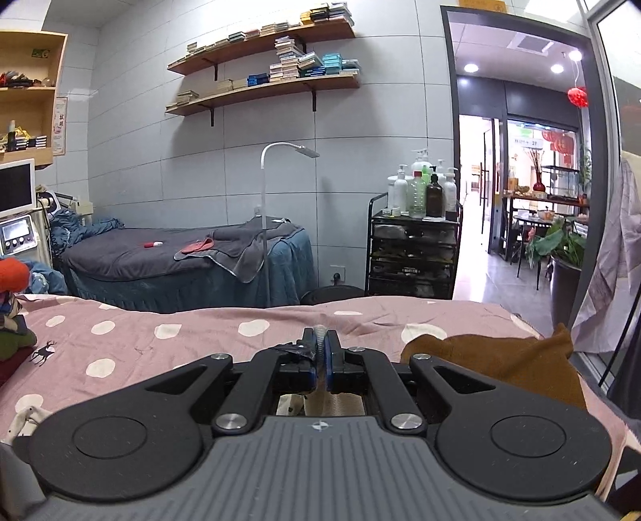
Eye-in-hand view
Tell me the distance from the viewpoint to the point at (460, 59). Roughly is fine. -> 281 centimeters.
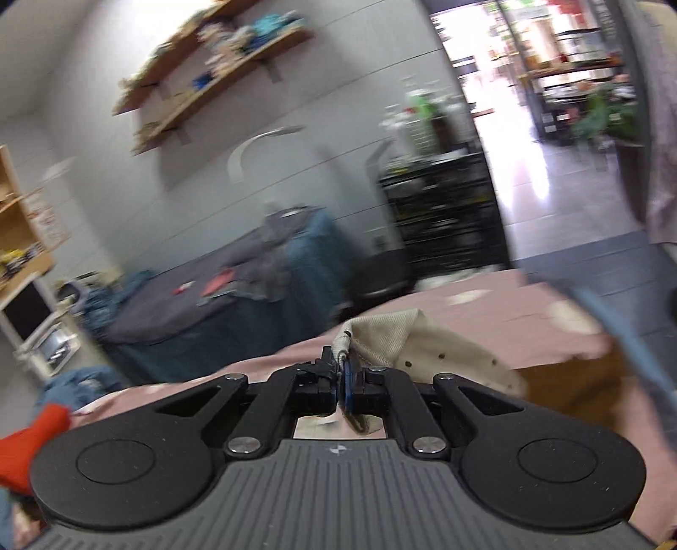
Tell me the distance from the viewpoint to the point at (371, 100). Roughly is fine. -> 116 centimeters.
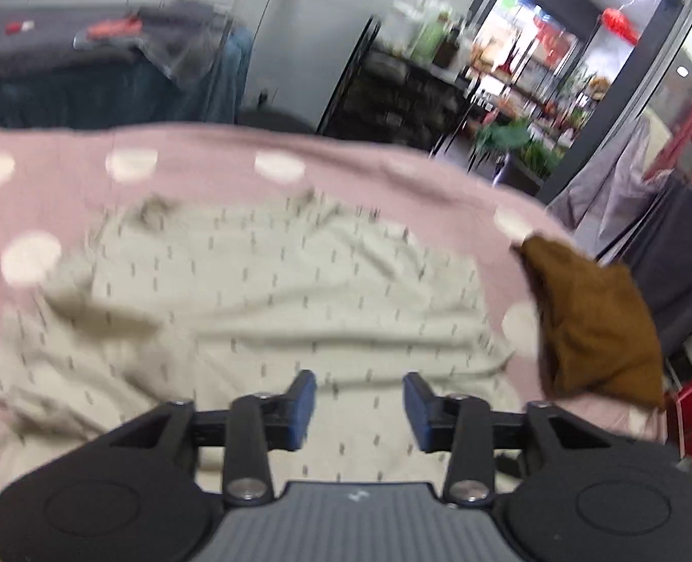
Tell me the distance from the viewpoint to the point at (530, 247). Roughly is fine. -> 42 centimeters.
